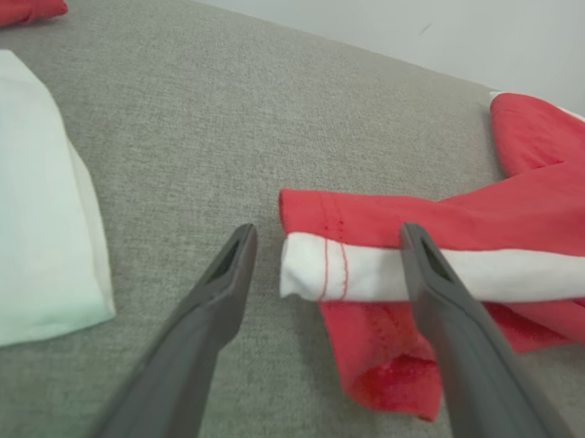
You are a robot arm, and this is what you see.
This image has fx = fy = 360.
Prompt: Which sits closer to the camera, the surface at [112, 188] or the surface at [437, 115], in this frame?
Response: the surface at [112, 188]

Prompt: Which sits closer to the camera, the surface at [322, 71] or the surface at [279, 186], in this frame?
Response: the surface at [279, 186]

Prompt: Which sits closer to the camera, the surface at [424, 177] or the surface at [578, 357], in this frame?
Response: the surface at [578, 357]

